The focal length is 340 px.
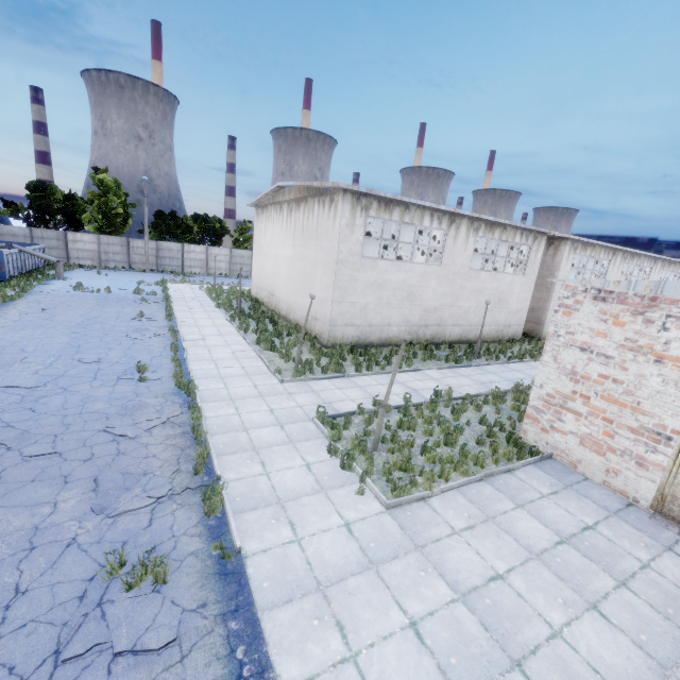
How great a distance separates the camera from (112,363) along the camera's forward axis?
12969mm

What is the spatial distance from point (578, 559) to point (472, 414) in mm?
5951

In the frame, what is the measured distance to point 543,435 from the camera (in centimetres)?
1024

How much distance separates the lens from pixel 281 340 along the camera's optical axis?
1711 centimetres

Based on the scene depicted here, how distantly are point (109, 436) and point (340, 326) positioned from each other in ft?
37.9

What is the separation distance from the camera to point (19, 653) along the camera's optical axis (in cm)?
412

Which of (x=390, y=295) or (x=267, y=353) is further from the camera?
(x=390, y=295)

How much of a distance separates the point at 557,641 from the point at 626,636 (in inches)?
46.4

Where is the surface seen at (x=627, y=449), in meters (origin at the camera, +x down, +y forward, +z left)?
(2.72, 8.42, -7.12)

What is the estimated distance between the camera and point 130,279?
33.5m

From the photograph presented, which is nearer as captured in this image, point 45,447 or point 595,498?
point 45,447

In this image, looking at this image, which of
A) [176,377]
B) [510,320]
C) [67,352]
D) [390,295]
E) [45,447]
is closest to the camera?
[45,447]

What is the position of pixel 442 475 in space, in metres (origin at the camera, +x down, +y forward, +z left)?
(3.33, 8.37, -2.52)

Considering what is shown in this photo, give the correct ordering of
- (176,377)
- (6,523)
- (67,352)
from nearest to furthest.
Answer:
1. (6,523)
2. (176,377)
3. (67,352)

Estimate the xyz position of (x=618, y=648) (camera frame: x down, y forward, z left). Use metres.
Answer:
(4.53, 4.99, -4.09)

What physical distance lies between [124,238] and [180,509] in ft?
140

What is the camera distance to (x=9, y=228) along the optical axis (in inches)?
1373

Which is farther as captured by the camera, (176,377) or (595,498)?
(176,377)

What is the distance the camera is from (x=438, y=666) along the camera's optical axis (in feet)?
14.8

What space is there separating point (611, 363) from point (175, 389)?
42.1 feet

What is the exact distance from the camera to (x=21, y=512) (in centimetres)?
607

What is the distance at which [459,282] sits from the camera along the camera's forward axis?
69.6ft

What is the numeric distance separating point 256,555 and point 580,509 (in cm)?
733
